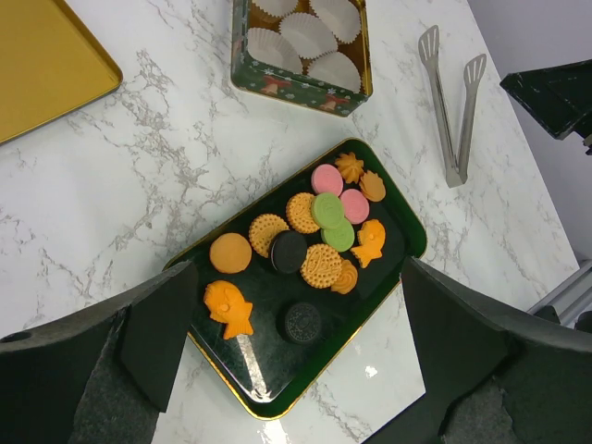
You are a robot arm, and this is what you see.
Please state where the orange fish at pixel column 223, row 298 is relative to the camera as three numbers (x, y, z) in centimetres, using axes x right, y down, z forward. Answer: (-7.4, 7.1, 34.3)
